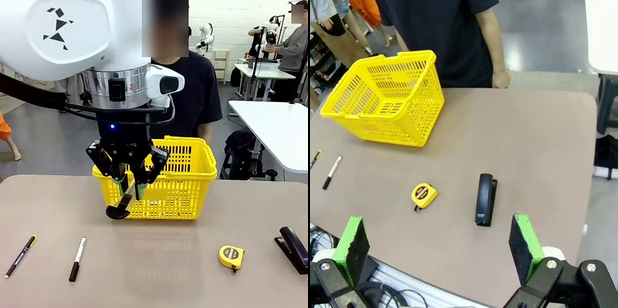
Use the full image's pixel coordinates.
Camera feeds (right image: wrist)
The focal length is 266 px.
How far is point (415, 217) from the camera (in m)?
0.67
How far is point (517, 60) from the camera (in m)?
2.21
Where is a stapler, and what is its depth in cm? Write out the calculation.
Position in the image: (485, 198)
Edge pixels: (481, 226), (489, 174)
Span in pixels = √((489 − 481)² + (226 − 174)²) = 53 px
Actual span ≈ 12.0 cm
Depth = focal length × actual span ÷ span in pixels = 266 × 12.0 ÷ 53 = 60.2 cm
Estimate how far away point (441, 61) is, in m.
1.00
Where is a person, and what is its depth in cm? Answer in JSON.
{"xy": [442, 7], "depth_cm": 82.3}
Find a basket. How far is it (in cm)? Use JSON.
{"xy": [383, 99], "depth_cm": 100.3}
